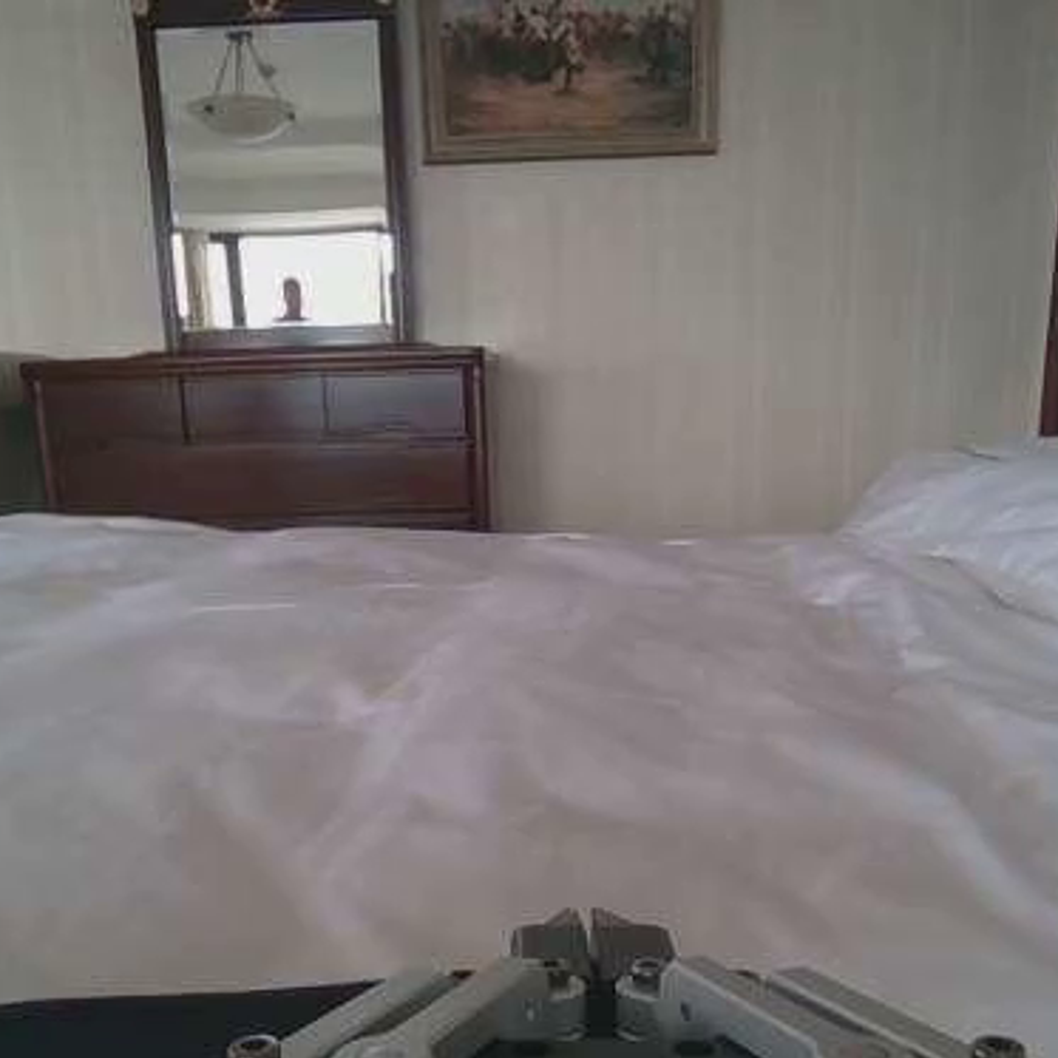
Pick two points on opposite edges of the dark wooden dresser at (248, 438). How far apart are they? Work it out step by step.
True size ≈ 112.4 cm
Edges: (41, 438), (483, 438)
Size in pixels = 483 − 41 = 442 px
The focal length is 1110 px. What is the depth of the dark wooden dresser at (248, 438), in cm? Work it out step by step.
Depth = focal length × true size ÷ size in pixels = 1110 × 112.4 ÷ 442 = 282.3 cm
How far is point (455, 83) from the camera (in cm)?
299.0
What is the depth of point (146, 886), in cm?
38.9
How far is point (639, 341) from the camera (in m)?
3.162
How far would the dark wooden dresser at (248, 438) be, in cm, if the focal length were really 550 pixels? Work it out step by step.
Depth = focal length × true size ÷ size in pixels = 550 × 112.4 ÷ 442 = 139.9 cm
